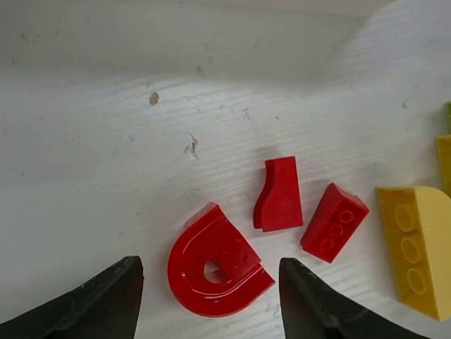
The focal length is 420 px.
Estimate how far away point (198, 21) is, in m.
0.185
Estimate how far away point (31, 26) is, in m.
0.172
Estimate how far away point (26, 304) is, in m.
0.182
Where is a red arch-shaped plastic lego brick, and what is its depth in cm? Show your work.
Location: (210, 241)
Edges: (176, 296), (245, 241)
Apparent size = sqrt((245 - 176)^2 + (296 - 241)^2) = 88 px
Physical size ≈ 3.8 cm
Distance = focal length * physical size / apparent size = 420 * 3.8 / 88 = 18.1 cm
